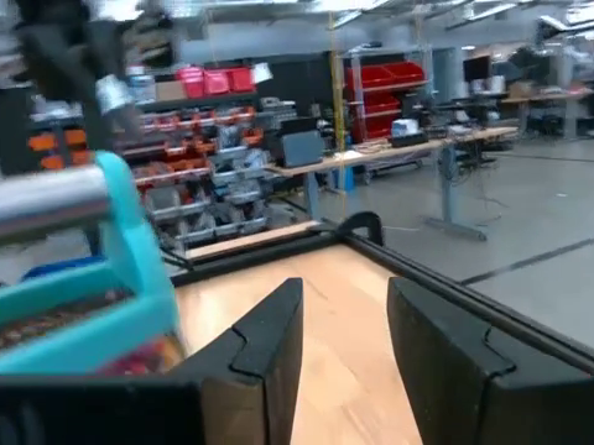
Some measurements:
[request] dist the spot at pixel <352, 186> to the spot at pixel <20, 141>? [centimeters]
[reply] 349.3 centimeters
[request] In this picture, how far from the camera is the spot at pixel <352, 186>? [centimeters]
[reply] 502.8 centimeters
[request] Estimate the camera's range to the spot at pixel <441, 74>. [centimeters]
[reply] 516.7 centimeters
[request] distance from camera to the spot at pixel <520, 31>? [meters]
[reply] 5.251 meters
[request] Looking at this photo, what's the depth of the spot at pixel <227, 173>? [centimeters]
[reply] 220.3 centimeters
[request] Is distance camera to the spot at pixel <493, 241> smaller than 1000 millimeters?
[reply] no
